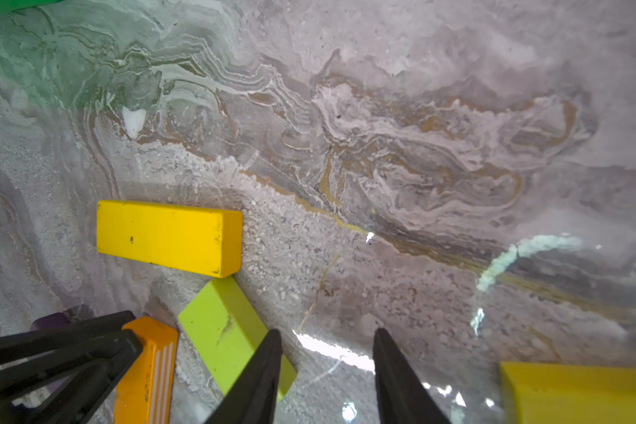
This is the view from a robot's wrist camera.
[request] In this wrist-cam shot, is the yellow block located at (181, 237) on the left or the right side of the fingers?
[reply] left
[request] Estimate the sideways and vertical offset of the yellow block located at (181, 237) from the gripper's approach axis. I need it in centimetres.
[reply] left: 7.3 centimetres, up: 2.2 centimetres
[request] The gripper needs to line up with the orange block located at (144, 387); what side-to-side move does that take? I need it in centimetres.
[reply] left: 10.3 centimetres
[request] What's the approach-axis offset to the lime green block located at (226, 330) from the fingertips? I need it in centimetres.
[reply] 1.4 centimetres
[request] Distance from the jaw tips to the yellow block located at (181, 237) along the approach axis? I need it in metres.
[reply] 0.038 metres
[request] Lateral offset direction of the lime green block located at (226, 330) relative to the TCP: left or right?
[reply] left
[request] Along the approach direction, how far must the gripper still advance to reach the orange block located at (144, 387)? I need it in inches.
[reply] 0.6 inches
